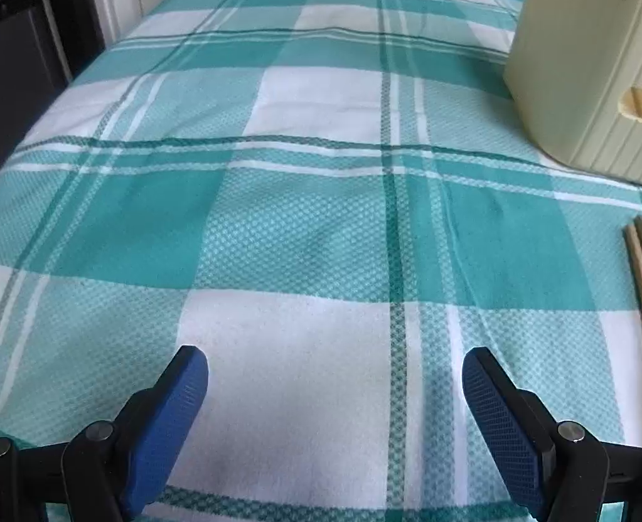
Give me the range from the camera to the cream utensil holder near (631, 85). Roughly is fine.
6in, roughly.
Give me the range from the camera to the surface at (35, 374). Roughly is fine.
5in, roughly.
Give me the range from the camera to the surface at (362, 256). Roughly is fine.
6in, roughly.
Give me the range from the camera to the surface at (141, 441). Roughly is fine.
3in, roughly.
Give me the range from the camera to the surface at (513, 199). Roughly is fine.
7in, roughly.
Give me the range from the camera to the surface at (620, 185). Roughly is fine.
8in, roughly.
